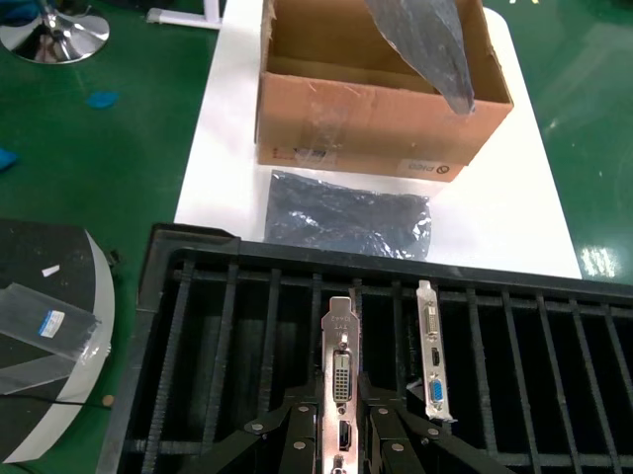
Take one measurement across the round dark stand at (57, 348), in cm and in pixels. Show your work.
Physical size ≈ 46.4 cm
Opposite edges: (57, 224), (57, 439)
Size in the image = 439 − 224 = 215 px
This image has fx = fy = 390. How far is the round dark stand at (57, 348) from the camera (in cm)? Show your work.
Distance from the camera = focal length × physical size / size in the image = 390 × 46.4 / 215 = 84.2 cm
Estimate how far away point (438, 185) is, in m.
0.607
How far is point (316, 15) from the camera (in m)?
0.597
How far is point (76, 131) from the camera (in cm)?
130.0
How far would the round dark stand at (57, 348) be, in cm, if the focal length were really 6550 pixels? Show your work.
Distance from the camera = focal length × physical size / size in the image = 6550 × 46.4 / 215 = 1413.6 cm
